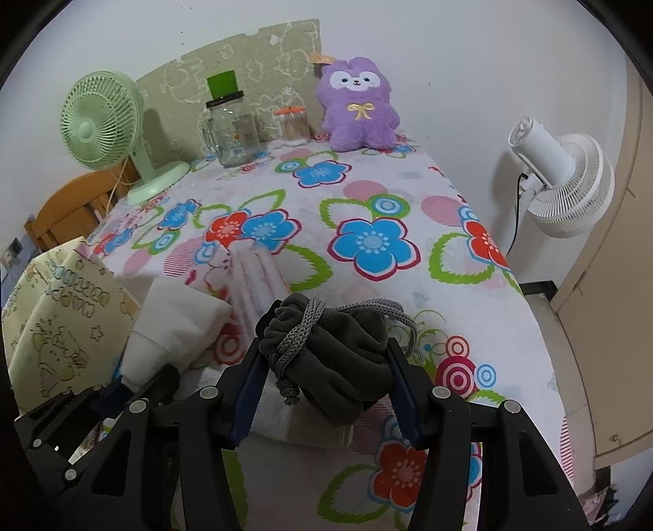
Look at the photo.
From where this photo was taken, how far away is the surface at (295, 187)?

31.9 cm or so.

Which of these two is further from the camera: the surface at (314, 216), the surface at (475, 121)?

The more distant is the surface at (475, 121).

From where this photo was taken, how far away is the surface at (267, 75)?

Estimated at 39.8 cm.

